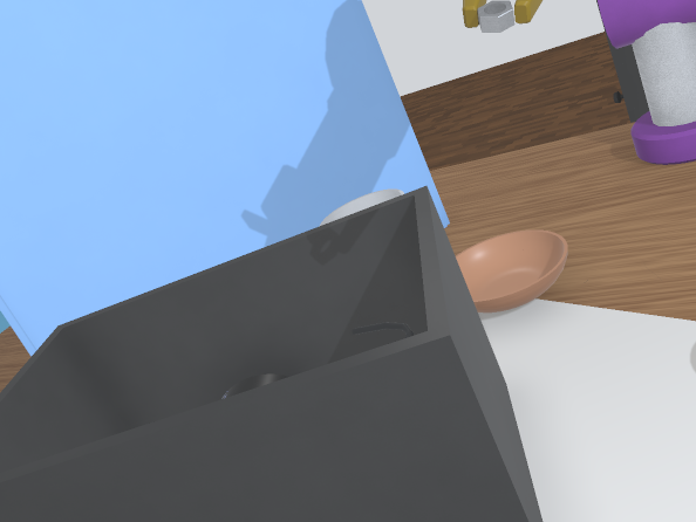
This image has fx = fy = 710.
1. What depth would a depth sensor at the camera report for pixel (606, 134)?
0.924 meters
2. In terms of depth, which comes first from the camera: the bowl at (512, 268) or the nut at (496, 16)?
The nut
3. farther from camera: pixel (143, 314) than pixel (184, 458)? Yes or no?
Yes
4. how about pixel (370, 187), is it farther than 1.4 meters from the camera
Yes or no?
No
